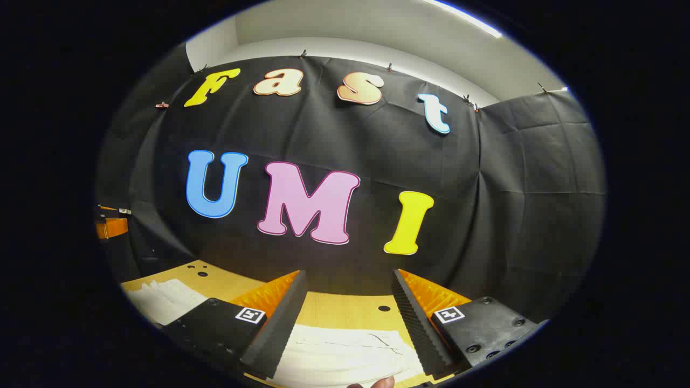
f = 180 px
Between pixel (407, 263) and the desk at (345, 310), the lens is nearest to the desk at (345, 310).
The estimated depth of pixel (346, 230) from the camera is 66.7 cm.
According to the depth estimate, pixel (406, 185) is 70.8 cm from the camera.
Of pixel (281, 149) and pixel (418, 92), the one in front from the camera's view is pixel (281, 149).
